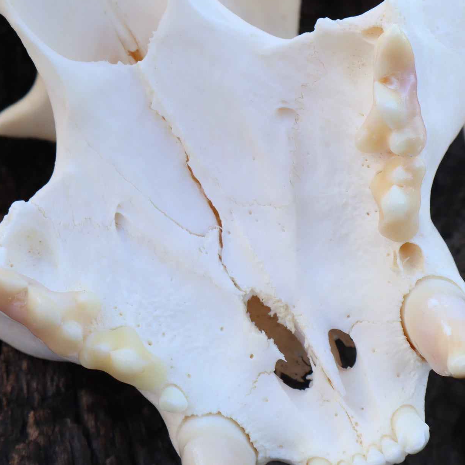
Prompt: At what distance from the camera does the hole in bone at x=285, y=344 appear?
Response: Approx. 16.0 centimetres.

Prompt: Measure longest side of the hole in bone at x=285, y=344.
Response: Approx. 2.1 centimetres.

